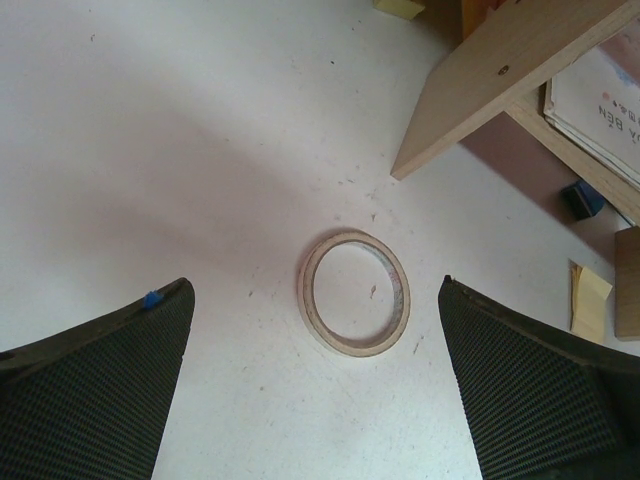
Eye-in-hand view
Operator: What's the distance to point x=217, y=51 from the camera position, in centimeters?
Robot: 30.6 cm.
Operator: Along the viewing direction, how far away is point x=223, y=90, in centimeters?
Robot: 29.7 cm.
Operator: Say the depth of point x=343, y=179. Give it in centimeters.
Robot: 32.4 cm.
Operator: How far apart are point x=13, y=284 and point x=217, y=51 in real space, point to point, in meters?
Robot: 0.215 m.
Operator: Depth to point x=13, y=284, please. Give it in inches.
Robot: 8.0 in.
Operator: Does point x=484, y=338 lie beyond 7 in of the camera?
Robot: No.
